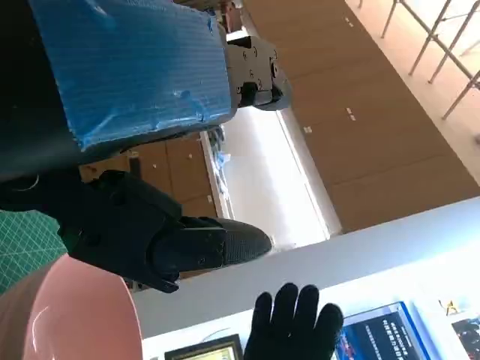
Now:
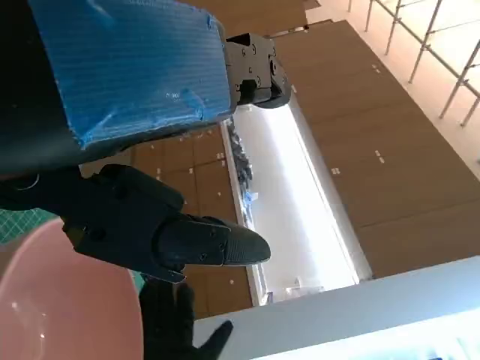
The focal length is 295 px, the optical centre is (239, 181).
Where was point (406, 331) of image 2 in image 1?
[374, 280]
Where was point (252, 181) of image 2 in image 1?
[224, 142]
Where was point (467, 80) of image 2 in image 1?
[437, 35]
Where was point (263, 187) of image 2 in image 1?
[235, 145]
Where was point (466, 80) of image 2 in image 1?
[436, 35]
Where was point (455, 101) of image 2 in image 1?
[424, 57]
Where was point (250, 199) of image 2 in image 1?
[222, 161]
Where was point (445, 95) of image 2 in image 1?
[416, 51]
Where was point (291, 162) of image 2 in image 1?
[263, 121]
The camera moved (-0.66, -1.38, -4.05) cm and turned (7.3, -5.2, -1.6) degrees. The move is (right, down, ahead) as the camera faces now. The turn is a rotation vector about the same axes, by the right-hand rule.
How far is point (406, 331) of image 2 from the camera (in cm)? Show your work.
In image 1: (374, 280)
Lens distortion: small
Without the rotation = (374, 280) rotated by (-7.3, 5.2, 1.6) degrees = (413, 335)
Disparity in x = 413 - 406 = 7 px, too small to triangulate
Depth ≈ 88.9 cm
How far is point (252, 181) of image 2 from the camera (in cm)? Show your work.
In image 1: (224, 142)
Lens distortion: small
Without the rotation = (224, 142) rotated by (-7.3, 5.2, 1.6) degrees = (251, 180)
Disparity in x = 251 - 252 = -1 px, too small to triangulate
Depth ≈ 255.0 cm
